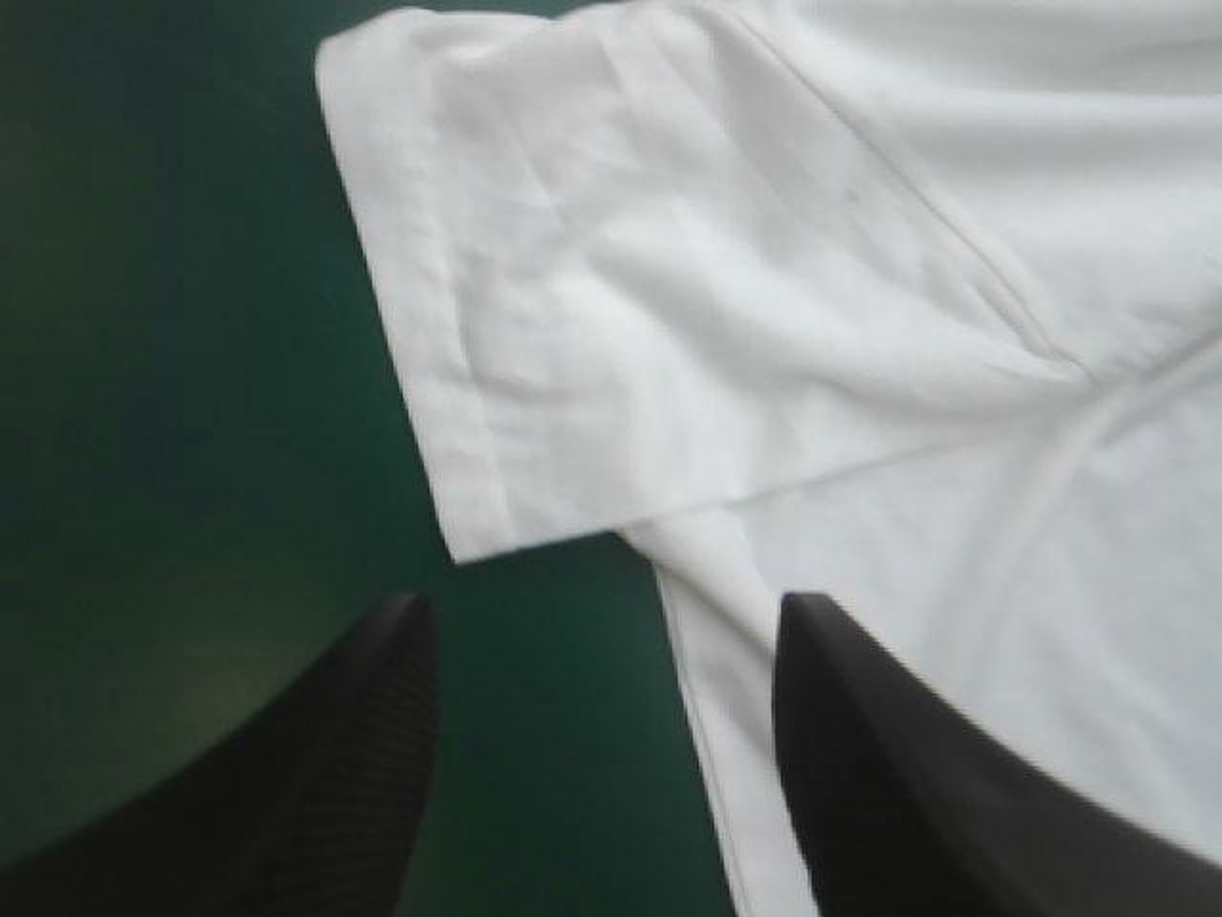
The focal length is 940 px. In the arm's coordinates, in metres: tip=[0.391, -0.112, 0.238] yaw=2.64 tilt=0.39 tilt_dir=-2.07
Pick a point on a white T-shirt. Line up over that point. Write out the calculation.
White T-shirt: at (829, 297)
Going straight down, the gripper lands at: (608, 532)
Gap right in the picture ≈ 0.067 m
Gap up in the picture ≈ 0.067 m
Picture right, in the arm's axes = (cos(yaw), sin(yaw)) = (cos(2.64), sin(2.64)) = (-0.877, 0.481)
Picture up, in the arm's axes = (-sin(yaw), cos(yaw)) = (-0.481, -0.877)
Move = gap right · picture right + gap up · picture up = 0.067 · (-0.877, 0.481) + 0.067 · (-0.481, -0.877) = (-0.091, -0.027) m
Goal = tip + move = (0.391, -0.112) + (-0.091, -0.027) = (0.300, -0.139) m
Length of the move = √((-0.091)² + (-0.027)²) = 0.095 m
Already lined up (within 0.02 m)? 0.095 ≥ 0.02, so no
